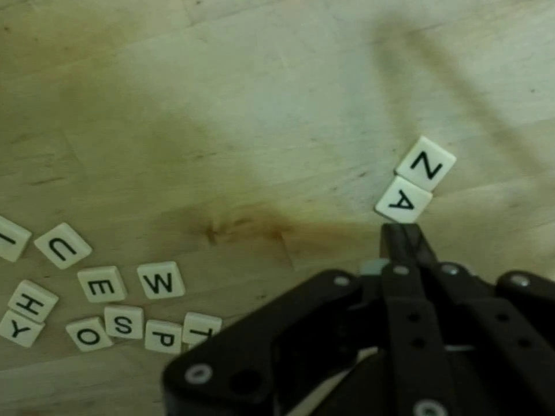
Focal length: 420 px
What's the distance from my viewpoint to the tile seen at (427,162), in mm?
180 millimeters.

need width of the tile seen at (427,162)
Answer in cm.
1.9 centimeters.

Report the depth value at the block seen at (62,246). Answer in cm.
19.7 centimeters.

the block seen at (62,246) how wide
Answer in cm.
1.9 centimeters.

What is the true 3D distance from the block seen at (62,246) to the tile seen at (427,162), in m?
0.170 meters.

